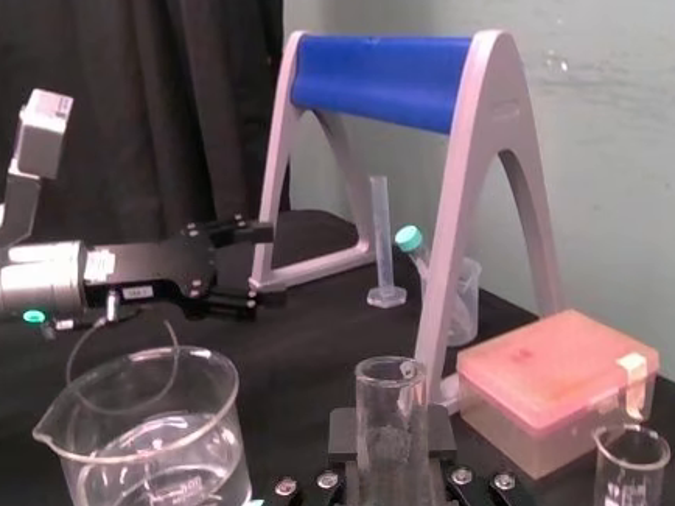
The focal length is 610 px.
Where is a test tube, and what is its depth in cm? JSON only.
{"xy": [394, 449], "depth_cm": 14.7}
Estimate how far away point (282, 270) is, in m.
0.699
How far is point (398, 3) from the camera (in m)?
1.110
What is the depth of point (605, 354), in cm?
42.6
